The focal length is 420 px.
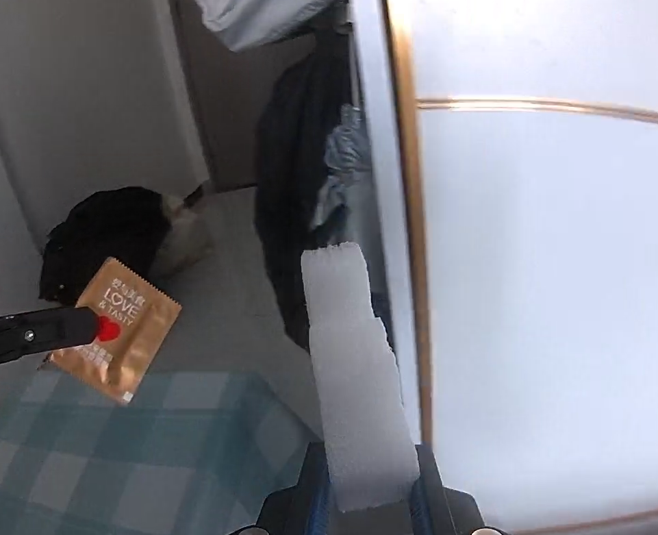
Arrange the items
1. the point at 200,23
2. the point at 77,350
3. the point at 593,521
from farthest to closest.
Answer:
1. the point at 200,23
2. the point at 593,521
3. the point at 77,350

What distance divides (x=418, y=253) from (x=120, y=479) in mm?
346

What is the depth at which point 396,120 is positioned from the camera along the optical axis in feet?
0.770

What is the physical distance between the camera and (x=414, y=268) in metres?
0.281

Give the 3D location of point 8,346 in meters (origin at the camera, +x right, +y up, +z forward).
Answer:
(-0.134, -0.024, 0.136)

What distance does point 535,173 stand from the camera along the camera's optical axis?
23.5cm

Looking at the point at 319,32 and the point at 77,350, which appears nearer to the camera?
the point at 77,350

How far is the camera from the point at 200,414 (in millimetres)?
398

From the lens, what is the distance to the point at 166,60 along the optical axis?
7.261 ft

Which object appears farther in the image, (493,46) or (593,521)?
(593,521)

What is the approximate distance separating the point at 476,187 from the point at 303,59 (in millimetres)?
297

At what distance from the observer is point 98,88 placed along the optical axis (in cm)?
163.2

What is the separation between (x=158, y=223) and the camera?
142.7 cm

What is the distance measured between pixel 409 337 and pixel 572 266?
0.132 metres

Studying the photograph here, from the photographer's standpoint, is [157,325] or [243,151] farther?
[243,151]

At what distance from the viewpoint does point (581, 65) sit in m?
0.194

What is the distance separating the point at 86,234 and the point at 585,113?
4.444ft

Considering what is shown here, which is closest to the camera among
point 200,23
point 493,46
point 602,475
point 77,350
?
point 77,350

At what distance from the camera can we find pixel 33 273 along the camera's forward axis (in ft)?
4.050

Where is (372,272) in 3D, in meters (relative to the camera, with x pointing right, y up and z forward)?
(0.041, -0.004, 0.404)

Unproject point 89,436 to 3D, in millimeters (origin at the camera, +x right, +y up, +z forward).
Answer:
(-282, -177, 401)

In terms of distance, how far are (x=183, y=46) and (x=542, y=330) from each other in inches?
103.03

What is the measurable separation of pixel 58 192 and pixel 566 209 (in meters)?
1.706
